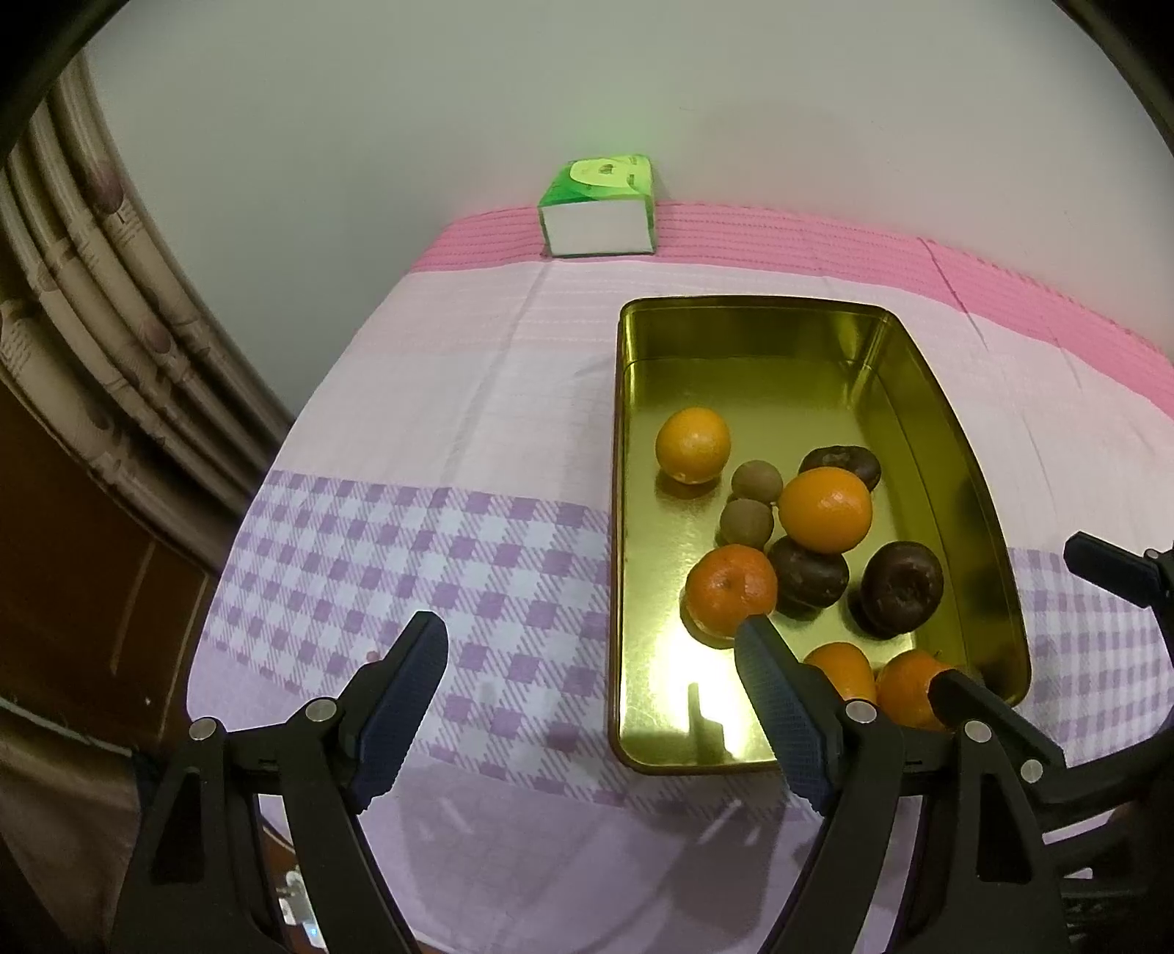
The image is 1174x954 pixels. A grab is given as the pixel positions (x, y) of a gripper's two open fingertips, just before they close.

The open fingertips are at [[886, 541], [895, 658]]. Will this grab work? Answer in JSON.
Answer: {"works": true}

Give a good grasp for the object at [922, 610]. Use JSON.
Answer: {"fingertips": [[885, 539], [897, 659]]}

